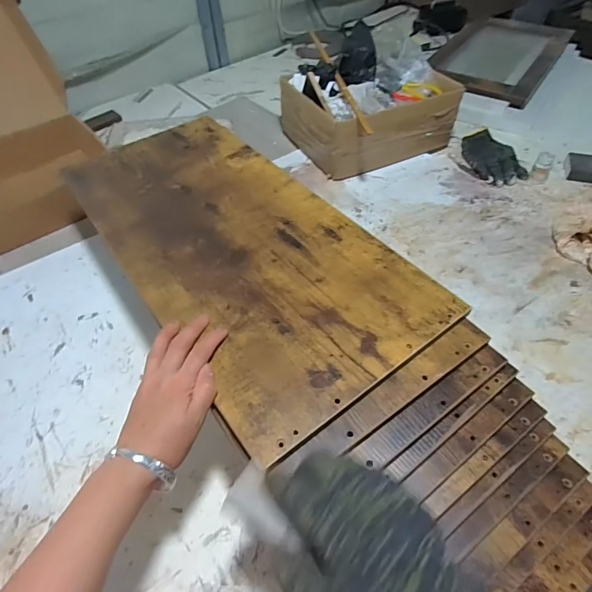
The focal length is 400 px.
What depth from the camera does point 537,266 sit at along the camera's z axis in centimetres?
67.2

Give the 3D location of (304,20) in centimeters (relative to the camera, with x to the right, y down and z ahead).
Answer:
(2.9, -94.5, 137.6)

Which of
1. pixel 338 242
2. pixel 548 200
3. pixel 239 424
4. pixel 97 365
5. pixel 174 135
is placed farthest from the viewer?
pixel 548 200

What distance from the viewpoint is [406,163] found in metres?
0.889

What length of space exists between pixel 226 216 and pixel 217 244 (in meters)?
0.059

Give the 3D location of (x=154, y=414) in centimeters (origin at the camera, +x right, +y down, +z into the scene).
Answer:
(-12.5, 10.5, 35.4)

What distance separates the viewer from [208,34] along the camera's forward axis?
119.2 centimetres

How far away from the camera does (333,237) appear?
514mm

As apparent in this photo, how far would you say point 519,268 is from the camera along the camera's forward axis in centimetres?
67.0

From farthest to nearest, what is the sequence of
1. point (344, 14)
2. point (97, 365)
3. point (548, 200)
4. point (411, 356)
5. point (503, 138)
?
point (344, 14), point (503, 138), point (548, 200), point (97, 365), point (411, 356)

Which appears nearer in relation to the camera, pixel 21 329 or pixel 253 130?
pixel 21 329

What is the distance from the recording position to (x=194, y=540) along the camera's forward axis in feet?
1.413

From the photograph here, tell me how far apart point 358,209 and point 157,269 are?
1.437 feet

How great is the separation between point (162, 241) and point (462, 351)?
0.381 metres

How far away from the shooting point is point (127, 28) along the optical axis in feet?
3.522

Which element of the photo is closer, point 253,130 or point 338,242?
point 338,242

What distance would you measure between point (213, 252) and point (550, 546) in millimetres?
469

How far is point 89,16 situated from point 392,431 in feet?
4.245

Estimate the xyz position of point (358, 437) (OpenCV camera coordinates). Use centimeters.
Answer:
(5.5, 12.6, 35.7)

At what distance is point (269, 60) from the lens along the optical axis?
1314mm

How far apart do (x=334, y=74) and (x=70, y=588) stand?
941 millimetres

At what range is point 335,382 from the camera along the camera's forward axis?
38.1 cm
